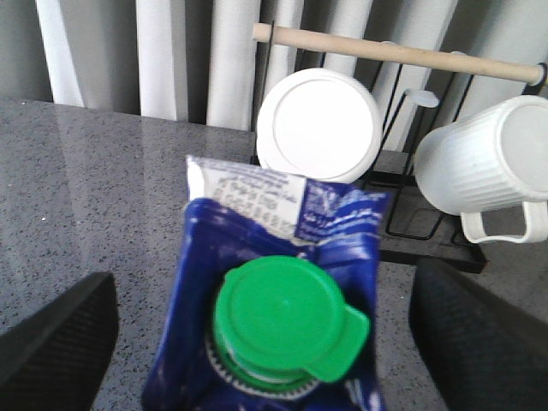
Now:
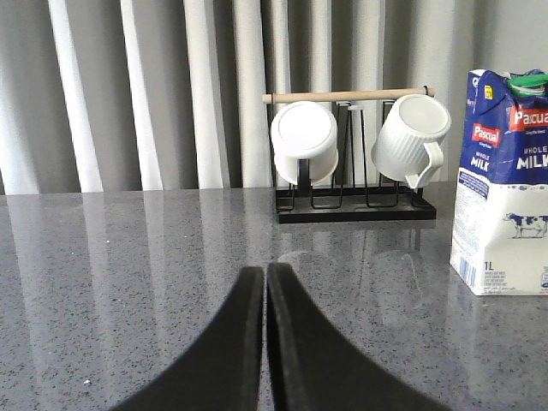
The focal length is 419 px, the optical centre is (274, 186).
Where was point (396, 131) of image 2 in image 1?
[481, 159]
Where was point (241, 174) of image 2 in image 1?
[206, 102]
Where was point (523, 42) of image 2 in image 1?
out of view
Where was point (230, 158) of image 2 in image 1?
[192, 79]
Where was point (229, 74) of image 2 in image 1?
out of view
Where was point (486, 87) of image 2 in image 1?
out of view
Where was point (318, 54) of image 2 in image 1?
out of view
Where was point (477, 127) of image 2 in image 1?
out of view
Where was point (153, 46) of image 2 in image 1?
out of view
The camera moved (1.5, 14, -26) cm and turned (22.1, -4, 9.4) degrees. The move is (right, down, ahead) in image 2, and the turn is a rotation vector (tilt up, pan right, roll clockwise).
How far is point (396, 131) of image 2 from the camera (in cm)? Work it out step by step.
Same point in image 1: (481, 159)
Lens distortion: small
Corrected for the turn = (481, 159) rotated by (-22.1, 4, -9.4) degrees = (533, 287)
Parallax in y = 287 - 131 = 156 px
Pixels from centre = 287 - 186 = 101 px
Depth = (focal length * move down - pixels from centre * move ahead) / parallax = (419 * 14 - 101 * (-26)) / 156 = (5866 - (-2626)) / 156 = 8492 / 156 = 54.4 cm
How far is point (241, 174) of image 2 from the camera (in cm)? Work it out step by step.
Same point in image 1: (206, 102)
Lens distortion: small
Corrected for the turn = (206, 102) rotated by (-22.1, 4, -9.4) degrees = (236, 275)
Parallax in y = 275 - 174 = 101 px
Pixels from centre = 275 - 186 = 89 px
Depth = (focal length * move down - pixels from centre * move ahead) / parallax = (419 * 14 - 89 * (-26)) / 101 = (5866 - (-2314)) / 101 = 8180 / 101 = 81.0 cm
